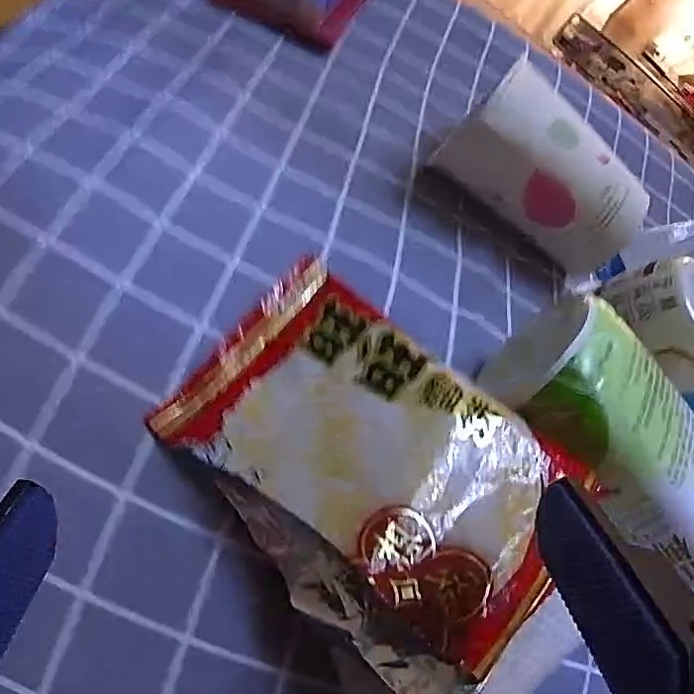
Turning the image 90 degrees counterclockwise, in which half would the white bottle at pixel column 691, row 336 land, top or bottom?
Top.

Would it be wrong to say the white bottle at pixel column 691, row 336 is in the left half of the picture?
Yes.

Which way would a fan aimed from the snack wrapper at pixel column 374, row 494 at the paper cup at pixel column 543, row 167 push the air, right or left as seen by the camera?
Right.

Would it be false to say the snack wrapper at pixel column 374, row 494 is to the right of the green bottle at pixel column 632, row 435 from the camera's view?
Yes.

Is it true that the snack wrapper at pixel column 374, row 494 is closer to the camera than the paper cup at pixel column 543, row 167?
Yes.

